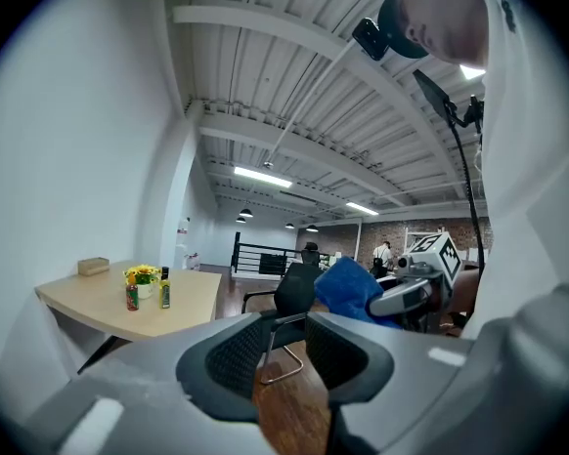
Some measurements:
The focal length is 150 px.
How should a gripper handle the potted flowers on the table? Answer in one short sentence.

Grip the pot gently around its sides and keep it upright, without squeezing the blooms.

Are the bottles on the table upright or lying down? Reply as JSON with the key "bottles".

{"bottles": "upright"}

Check whether the distance from the camera to pixel x=266, y=303 exceeds 600 centimetres. Yes or no?

No

Estimate the extra distance from the camera to pixel x=358, y=213 compared with pixel x=241, y=101. Roughly is fine.

Estimated 350 centimetres.

Work out which of pixel x=151, y=183 and pixel x=317, y=219 is closer to the camera.

Pretty sure it's pixel x=151, y=183.

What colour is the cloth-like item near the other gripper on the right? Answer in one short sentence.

It is blue.

From the camera's point of view, is the yellow-green bottle at x=165, y=295 or pixel x=162, y=231 farther away?

Pixel x=162, y=231 is deeper.

